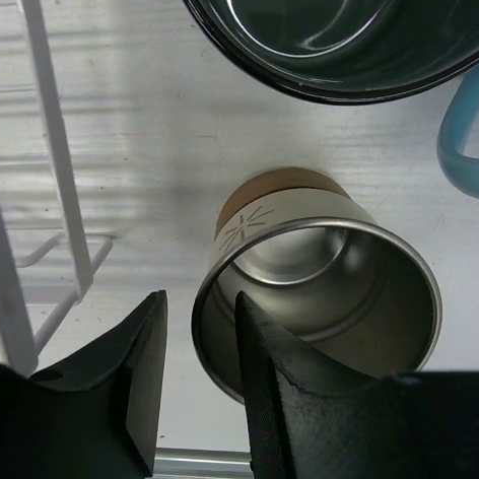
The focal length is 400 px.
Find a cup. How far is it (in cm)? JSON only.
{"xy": [297, 246], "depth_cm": 20.1}
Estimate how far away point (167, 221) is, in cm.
20.1
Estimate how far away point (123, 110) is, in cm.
18.0
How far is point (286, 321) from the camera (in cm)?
18.6
